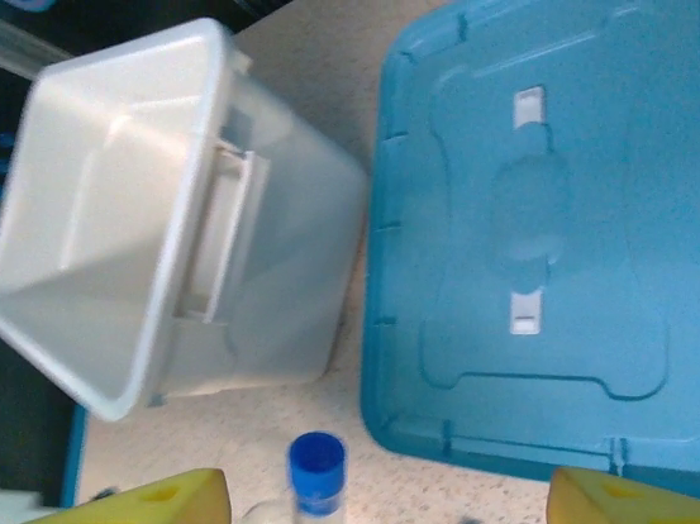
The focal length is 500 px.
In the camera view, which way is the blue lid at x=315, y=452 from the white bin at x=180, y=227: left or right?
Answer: Right
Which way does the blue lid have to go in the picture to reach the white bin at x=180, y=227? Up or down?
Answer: Up
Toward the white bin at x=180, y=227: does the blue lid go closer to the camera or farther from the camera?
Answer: Farther
